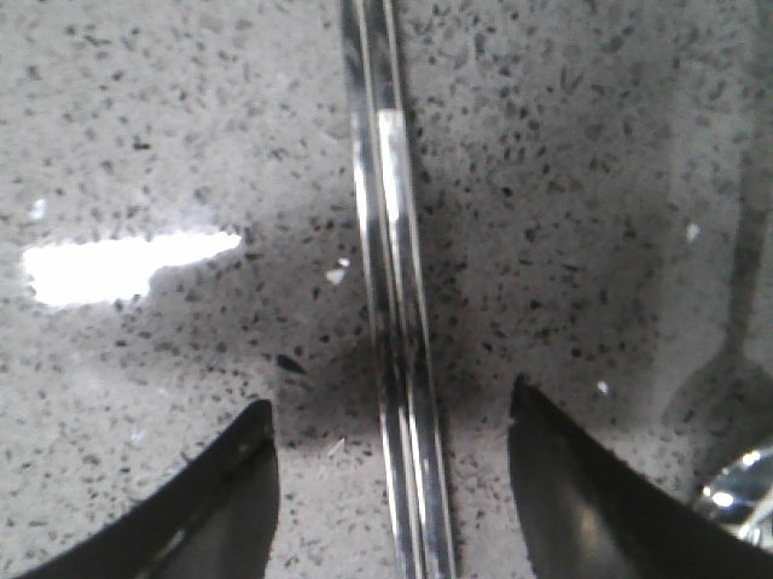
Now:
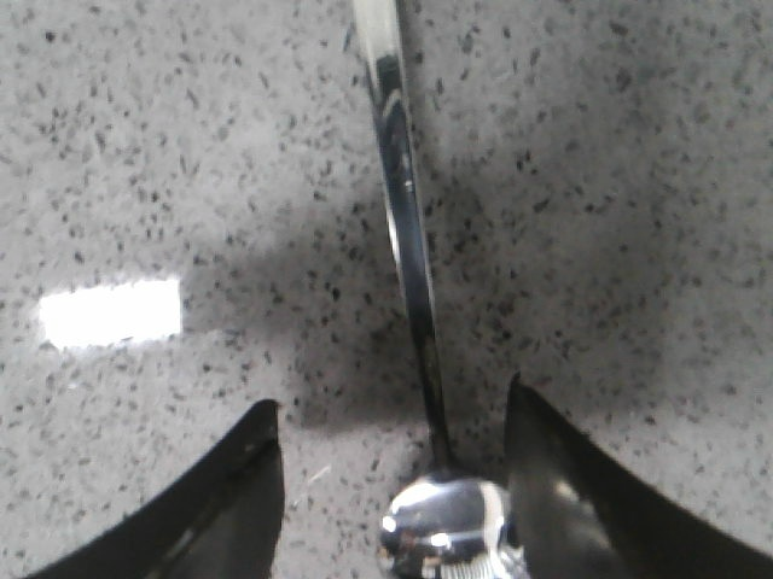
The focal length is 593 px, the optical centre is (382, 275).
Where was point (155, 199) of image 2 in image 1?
[523, 114]
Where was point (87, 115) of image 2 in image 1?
[472, 12]
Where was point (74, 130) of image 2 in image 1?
[453, 30]
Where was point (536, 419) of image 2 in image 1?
on the gripper
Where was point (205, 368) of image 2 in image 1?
[534, 305]
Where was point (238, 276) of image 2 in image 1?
[593, 206]
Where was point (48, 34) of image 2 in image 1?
out of view
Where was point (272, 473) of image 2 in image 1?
on the gripper
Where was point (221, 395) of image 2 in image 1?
[544, 335]
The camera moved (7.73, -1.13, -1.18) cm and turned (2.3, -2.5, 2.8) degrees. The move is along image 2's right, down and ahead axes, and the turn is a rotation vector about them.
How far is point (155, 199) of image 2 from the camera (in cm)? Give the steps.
Match in image 1: (523, 114)
Lens distortion: small
Without the rotation = (523, 114) rotated by (-2.3, 2.5, -2.8) degrees = (542, 130)
Parallax in x = 542 − 155 = 387 px
Pixels from centre = 542 − 382 = 160 px
Depth = (focal length × move right − pixels from centre × move ahead) / parallax = (593 × 7.73 − 160 × (-1.18)) / 387 = (4583.89 − (-188.8)) / 387 = 4772.69 / 387 = 12.3 cm
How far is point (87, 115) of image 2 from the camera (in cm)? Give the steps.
Match in image 1: (472, 12)
Lens distortion: small
Without the rotation = (472, 12) rotated by (-2.3, 2.5, -2.8) degrees = (485, 34)
Parallax in x = 485 − 87 = 398 px
Pixels from centre = 485 − 382 = 103 px
Depth = (focal length × move right − pixels from centre × move ahead) / parallax = (593 × 7.73 − 103 × (-1.18)) / 398 = (4583.89 − (-121.54)) / 398 = 4705.43 / 398 = 11.8 cm
